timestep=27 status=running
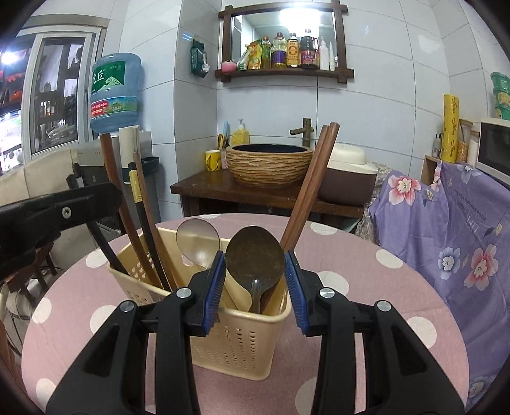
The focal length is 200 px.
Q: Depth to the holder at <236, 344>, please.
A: 0.118 m
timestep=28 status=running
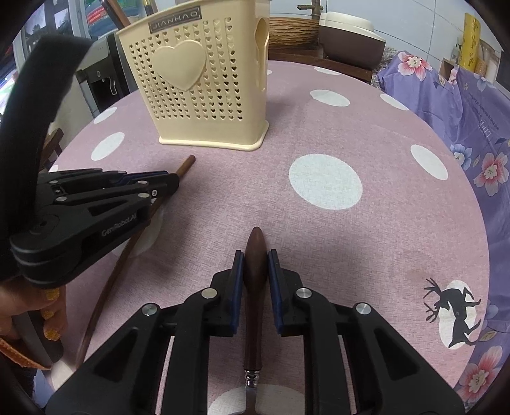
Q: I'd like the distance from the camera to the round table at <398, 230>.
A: 0.135 m
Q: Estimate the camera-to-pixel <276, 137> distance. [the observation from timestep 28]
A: 0.210 m
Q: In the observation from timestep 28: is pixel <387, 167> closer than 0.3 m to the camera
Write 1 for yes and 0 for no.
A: 1
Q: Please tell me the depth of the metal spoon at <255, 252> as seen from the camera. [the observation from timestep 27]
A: 0.120 m
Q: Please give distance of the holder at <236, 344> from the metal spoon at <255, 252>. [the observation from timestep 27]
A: 0.075 m
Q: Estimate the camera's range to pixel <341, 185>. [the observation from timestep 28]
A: 0.166 m
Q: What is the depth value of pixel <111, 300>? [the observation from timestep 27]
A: 0.239 m
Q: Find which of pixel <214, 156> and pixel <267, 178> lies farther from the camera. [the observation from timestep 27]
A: pixel <214, 156>
